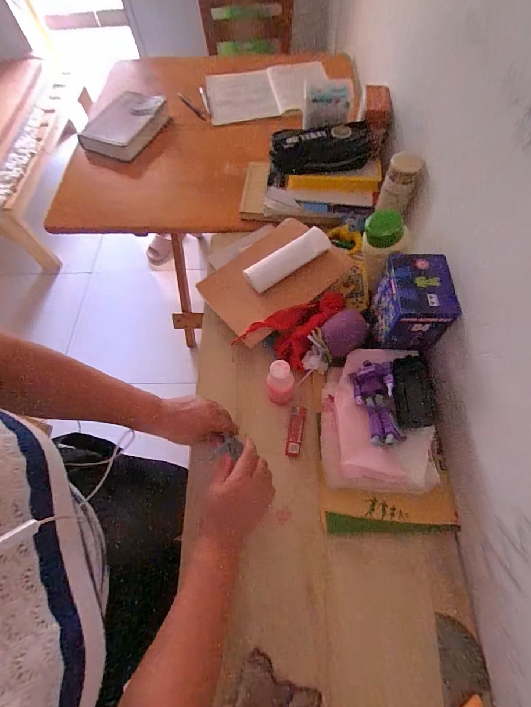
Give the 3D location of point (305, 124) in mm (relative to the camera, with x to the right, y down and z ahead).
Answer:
(92, -529, 765)

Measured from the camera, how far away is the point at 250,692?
0.406m

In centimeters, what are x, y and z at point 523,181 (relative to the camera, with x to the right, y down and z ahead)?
(35.1, -23.4, 45.1)

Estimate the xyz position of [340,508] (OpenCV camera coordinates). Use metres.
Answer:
(0.113, 0.234, 0.502)

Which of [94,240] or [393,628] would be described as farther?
[94,240]

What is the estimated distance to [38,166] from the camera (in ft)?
4.931

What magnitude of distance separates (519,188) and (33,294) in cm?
190.4

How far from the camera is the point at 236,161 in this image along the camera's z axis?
2.879 feet

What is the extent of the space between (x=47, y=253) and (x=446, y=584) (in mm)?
1873

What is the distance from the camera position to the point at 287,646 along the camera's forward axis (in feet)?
1.428

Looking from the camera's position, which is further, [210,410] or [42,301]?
[42,301]

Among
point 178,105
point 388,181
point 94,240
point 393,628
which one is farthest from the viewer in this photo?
point 94,240

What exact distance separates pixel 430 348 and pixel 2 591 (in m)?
0.558

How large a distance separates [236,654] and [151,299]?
157.8 cm

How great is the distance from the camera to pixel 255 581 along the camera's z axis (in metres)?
0.467

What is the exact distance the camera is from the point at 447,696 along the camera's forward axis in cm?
41.1

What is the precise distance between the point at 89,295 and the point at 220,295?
4.457 ft

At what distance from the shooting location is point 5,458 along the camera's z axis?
0.802 feet

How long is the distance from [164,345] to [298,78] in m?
1.325

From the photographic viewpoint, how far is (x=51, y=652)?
20.6 cm

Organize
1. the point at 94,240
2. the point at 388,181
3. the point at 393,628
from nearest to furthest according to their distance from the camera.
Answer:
the point at 393,628 → the point at 388,181 → the point at 94,240

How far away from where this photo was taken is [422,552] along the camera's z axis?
0.469 m
